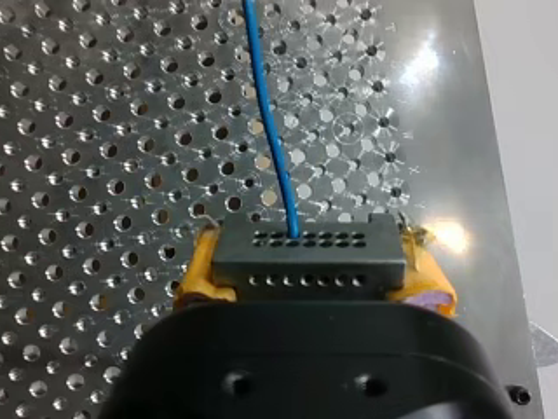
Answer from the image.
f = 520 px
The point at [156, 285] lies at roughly 12.1 in from the camera.
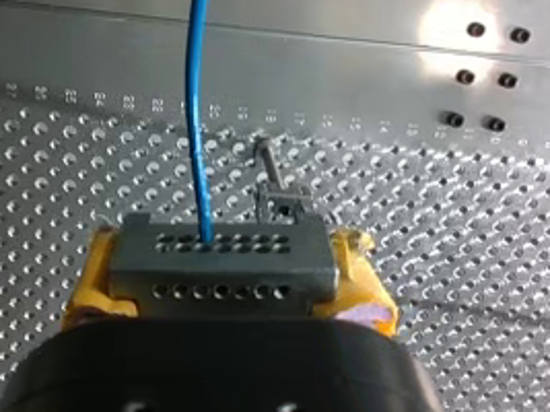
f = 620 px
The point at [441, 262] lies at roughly 20.0 in from the camera.
